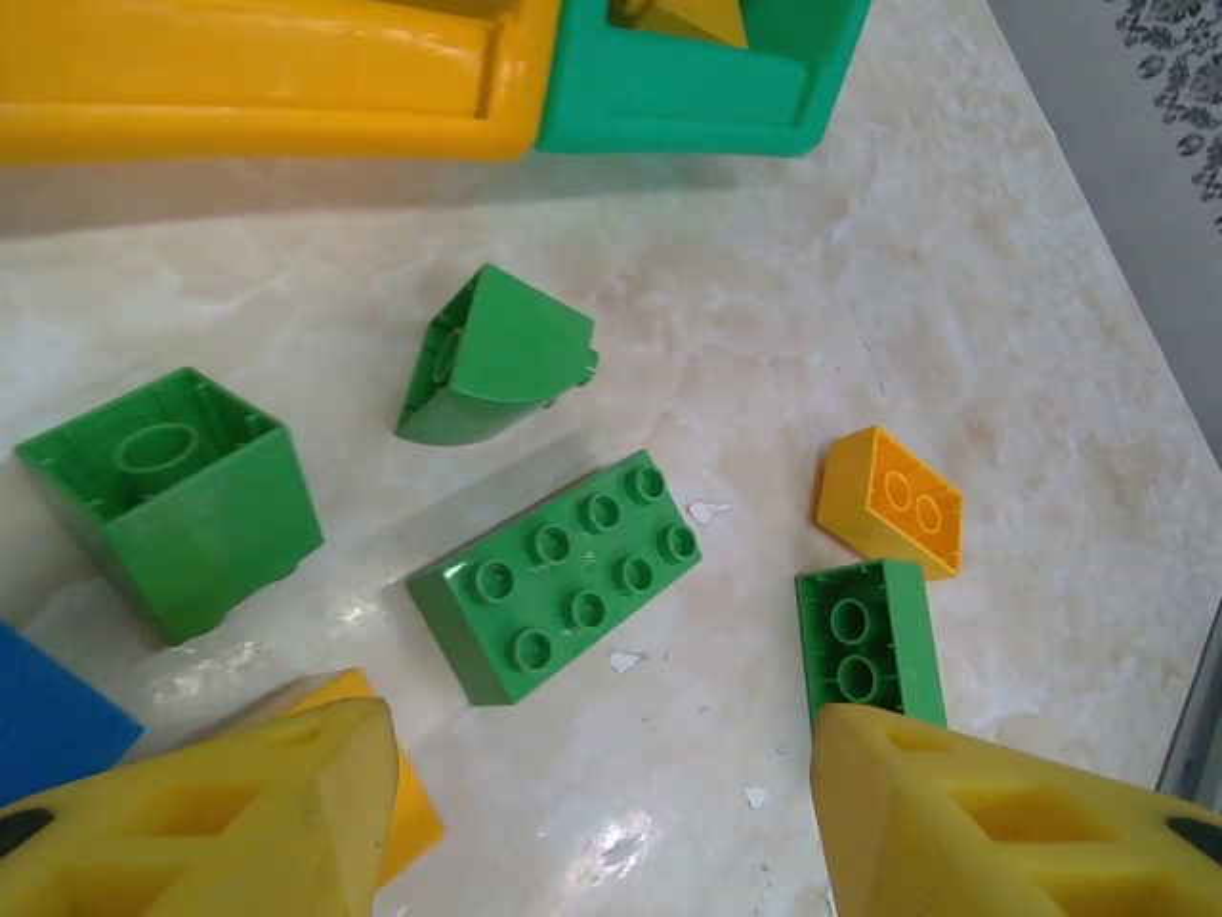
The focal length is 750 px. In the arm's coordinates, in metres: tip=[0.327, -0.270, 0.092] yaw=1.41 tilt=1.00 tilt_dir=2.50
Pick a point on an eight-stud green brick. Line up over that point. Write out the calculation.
Eight-stud green brick: at (527, 597)
Where the gripper would land: (385, 749)
Offset right in the picture ≈ 0.020 m
Offset up in the picture ≈ 0.031 m
Picture right, in the arm's axes = (cos(yaw), sin(yaw)) = (cos(1.41), sin(1.41)) = (0.160, 0.987)
Picture up, in the arm's axes = (-sin(yaw), cos(yaw)) = (-0.987, 0.160)
Move = offset right × picture right + offset up × picture up = 0.020 × (0.160, 0.987) + 0.031 × (-0.987, 0.160) = (-0.027, 0.025) m
New position = tip + move = (0.327, -0.270) + (-0.027, 0.025) = (0.300, -0.245) m
Length of the move = √((-0.027)² + 0.025²) = 0.037 m
Lined up already (within 0.02 m)? 0.037 ≥ 0.02, so no
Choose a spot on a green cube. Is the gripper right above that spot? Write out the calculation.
Green cube: at (176, 482)
Where the gripper would land: (385, 749)
Offset right in the picture ≈ -0.048 m
Offset up in the picture ≈ 0.040 m
Picture right, in the arm's axes = (cos(yaw), sin(yaw)) = (cos(1.41), sin(1.41)) = (0.160, 0.987)
Picture up, in the arm's axes = (-sin(yaw), cos(yaw)) = (-0.987, 0.160)
Move = offset right × picture right + offset up × picture up = -0.048 × (0.160, 0.987) + 0.040 × (-0.987, 0.160) = (-0.047, -0.041) m
New position = tip + move = (0.327, -0.270) + (-0.047, -0.041) = (0.280, -0.311) m
Length of the move = √((-0.047)² + (-0.041)²) = 0.062 m
Lined up (within 0.02 m)? 0.062 ≥ 0.02, so no
